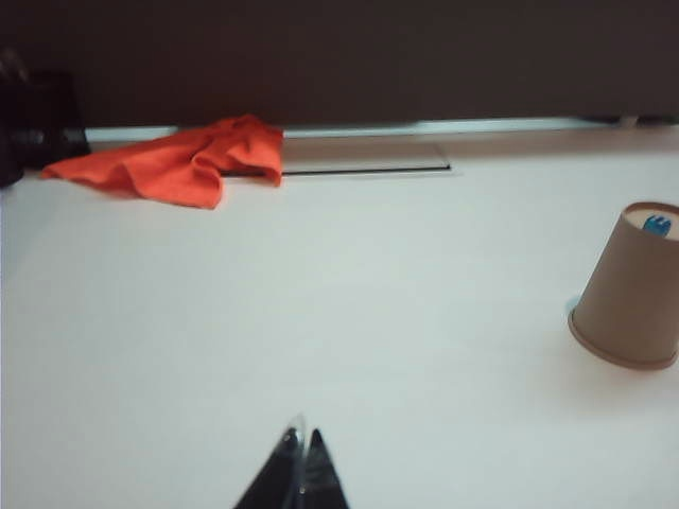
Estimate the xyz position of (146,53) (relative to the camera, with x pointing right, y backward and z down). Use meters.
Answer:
(-0.253, -0.607, -0.254)

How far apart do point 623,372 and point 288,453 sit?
0.307 meters

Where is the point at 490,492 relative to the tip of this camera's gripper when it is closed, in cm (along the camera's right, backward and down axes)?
(8.2, -15.5, 8.4)

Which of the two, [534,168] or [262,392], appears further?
[534,168]

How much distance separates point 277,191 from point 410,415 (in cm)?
33.3

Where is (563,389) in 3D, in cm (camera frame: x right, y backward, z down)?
(13.7, -30.9, 8.5)

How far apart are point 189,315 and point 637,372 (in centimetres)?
31.7

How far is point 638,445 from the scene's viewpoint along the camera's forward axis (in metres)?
0.273

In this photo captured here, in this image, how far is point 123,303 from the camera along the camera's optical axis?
378mm

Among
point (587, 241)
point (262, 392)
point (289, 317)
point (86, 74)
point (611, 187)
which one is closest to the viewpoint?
point (262, 392)

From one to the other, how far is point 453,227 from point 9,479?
1.296ft

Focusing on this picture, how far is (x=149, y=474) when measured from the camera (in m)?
0.257

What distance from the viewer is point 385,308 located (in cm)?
37.6

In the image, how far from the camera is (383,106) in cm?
67.7

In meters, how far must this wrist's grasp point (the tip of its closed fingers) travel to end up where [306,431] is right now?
0.197

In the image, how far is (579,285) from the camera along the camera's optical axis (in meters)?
0.403

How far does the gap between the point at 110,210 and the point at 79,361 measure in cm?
22.7

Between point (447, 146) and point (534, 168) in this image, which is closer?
point (534, 168)

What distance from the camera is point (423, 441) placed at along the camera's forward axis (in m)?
0.275

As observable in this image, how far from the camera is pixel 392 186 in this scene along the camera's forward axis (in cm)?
56.6

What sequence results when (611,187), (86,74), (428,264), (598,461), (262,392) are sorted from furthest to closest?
(86,74), (611,187), (428,264), (262,392), (598,461)

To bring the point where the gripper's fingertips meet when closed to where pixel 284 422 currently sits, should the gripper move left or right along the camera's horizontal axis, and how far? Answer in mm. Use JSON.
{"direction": "left", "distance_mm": 28}

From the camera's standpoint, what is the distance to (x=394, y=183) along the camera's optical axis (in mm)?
571

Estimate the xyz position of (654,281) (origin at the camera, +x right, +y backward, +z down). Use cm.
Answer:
(18.9, -29.9, 1.6)

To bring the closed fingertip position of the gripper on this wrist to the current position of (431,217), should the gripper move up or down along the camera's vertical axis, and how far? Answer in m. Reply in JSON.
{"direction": "up", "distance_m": 0.077}

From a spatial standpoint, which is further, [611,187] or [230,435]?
[611,187]

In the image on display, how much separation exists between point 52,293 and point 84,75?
35.9 cm
